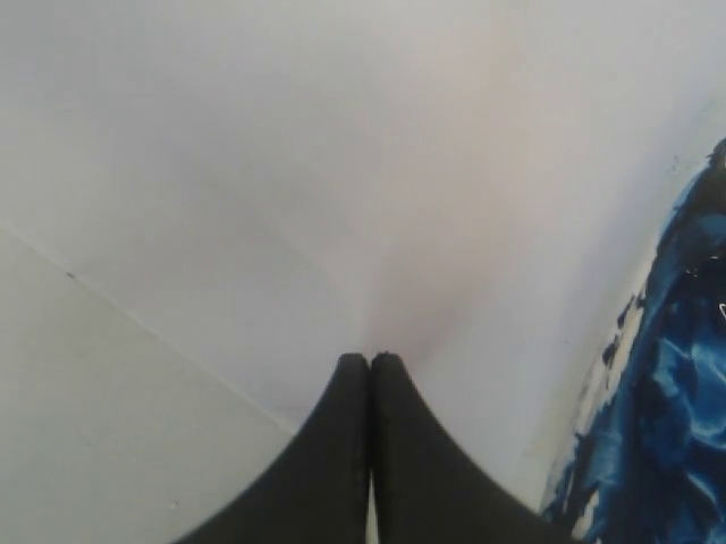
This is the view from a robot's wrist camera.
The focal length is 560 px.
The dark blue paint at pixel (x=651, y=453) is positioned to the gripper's right.
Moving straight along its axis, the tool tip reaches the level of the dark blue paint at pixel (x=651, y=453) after 0.026 metres.
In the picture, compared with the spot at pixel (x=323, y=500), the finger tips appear higher.
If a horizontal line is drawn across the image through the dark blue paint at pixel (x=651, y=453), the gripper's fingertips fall above it.
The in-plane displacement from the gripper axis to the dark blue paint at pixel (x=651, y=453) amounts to 0.079 metres to the right and 0.037 metres down.
